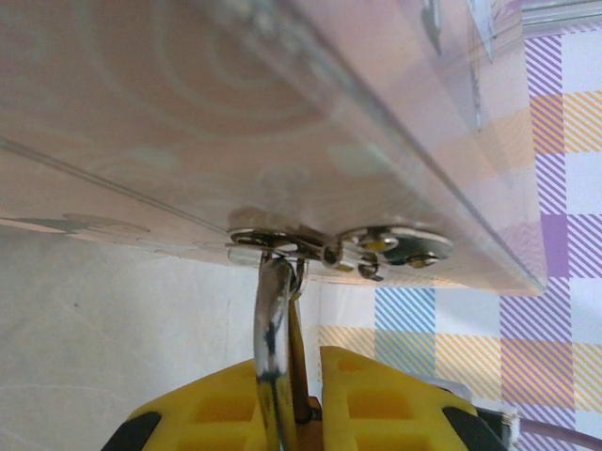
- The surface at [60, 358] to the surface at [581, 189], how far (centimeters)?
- 62.8 cm.
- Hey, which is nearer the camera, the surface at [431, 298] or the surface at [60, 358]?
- The surface at [60, 358].
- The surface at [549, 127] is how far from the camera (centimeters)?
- 53.2 cm.
